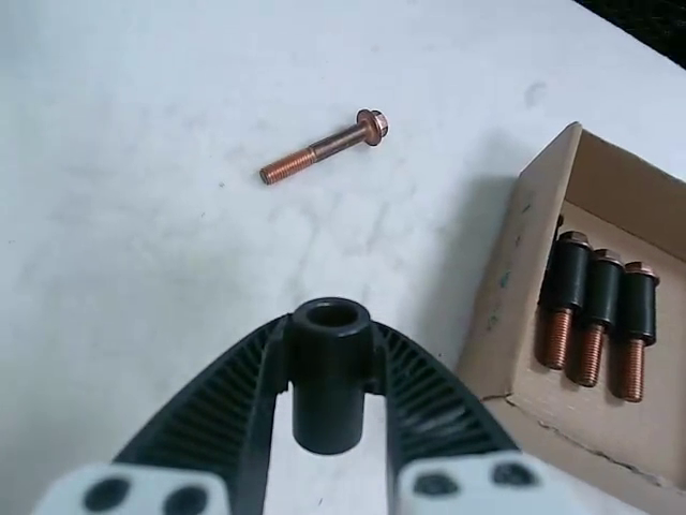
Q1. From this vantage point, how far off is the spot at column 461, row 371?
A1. 22.6 cm

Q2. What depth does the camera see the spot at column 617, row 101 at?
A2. 34.3 cm

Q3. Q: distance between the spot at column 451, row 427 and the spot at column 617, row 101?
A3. 33.7 cm

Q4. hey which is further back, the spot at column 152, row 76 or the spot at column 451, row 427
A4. the spot at column 152, row 76

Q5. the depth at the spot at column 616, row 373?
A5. 24.9 cm

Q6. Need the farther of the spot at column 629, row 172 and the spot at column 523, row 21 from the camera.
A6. the spot at column 523, row 21

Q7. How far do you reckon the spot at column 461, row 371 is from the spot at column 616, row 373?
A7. 8.8 cm

